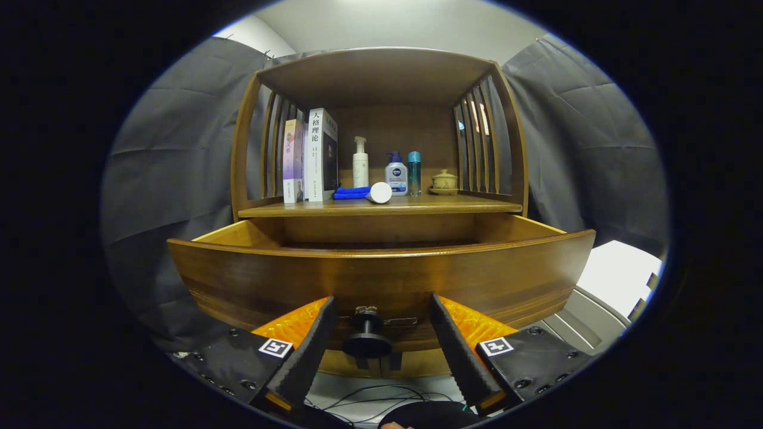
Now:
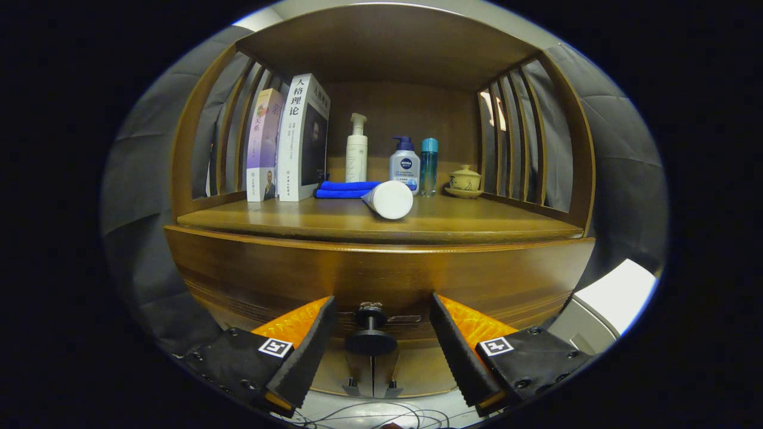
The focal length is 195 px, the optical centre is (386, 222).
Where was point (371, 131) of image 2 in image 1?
[370, 149]
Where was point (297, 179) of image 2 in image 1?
[321, 186]
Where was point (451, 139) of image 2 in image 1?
[433, 148]
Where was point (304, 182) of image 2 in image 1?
[325, 188]
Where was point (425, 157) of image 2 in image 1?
[411, 166]
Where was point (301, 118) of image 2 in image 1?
[321, 143]
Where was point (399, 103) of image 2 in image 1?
[390, 124]
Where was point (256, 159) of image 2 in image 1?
[290, 173]
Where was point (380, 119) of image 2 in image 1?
[377, 136]
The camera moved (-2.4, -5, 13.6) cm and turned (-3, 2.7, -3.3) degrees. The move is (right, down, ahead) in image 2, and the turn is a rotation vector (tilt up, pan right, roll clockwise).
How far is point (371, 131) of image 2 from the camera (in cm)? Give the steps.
In image 1: (370, 149)
Lens distortion: too large to triangulate
Estimated depth ≈ 43.0 cm
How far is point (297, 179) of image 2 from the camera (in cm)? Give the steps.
In image 1: (321, 186)
Lens distortion: too large to triangulate
Estimated depth ≈ 26.8 cm
